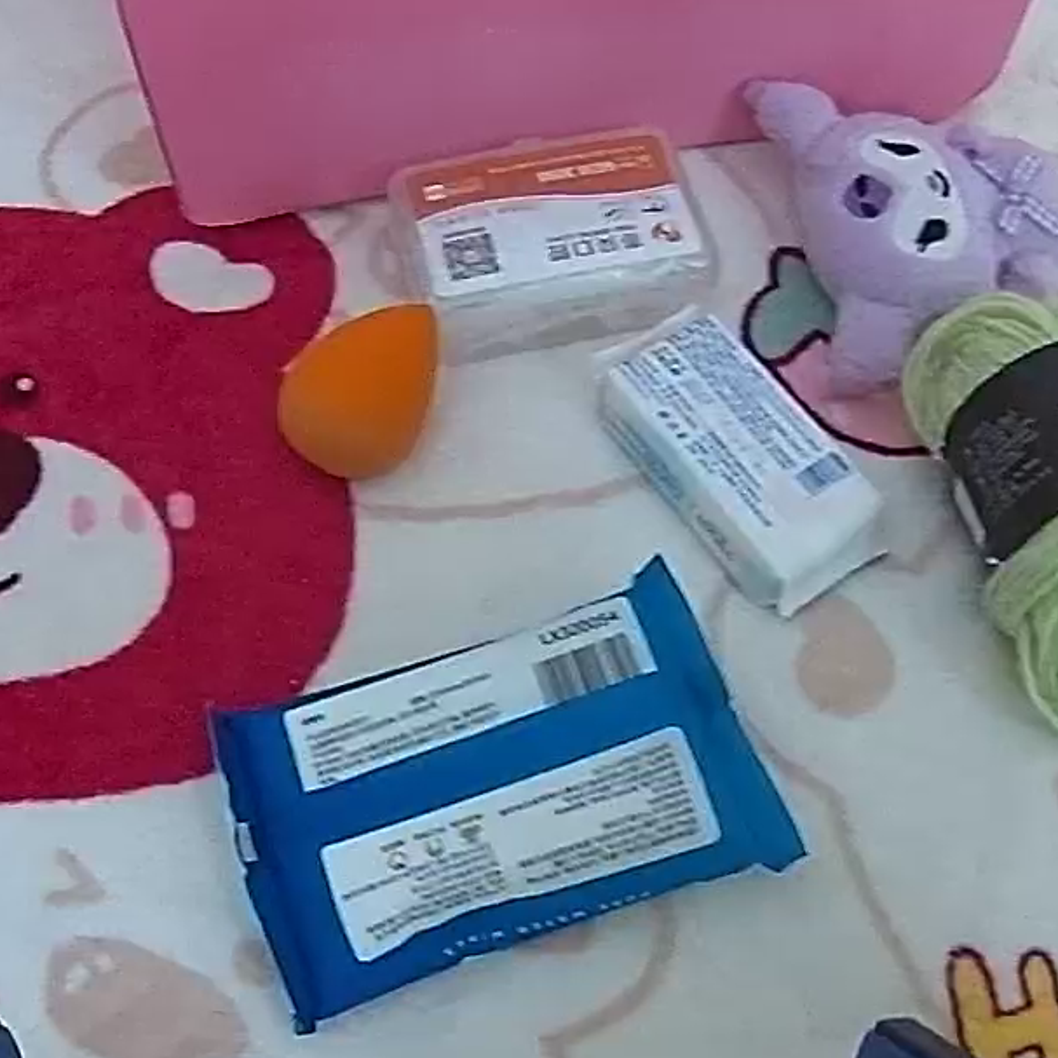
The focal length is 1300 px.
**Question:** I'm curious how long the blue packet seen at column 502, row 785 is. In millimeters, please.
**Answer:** 125 millimeters or so.

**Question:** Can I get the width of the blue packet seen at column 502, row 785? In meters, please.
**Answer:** Around 0.072 meters, I'd say.

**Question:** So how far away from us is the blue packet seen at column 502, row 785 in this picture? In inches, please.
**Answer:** Looks like 12.0 inches.

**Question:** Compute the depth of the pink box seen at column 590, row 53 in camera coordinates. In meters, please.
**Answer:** Somewhere near 0.343 meters.

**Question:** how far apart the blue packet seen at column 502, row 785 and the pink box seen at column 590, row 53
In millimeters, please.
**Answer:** They're about 216 millimeters apart.

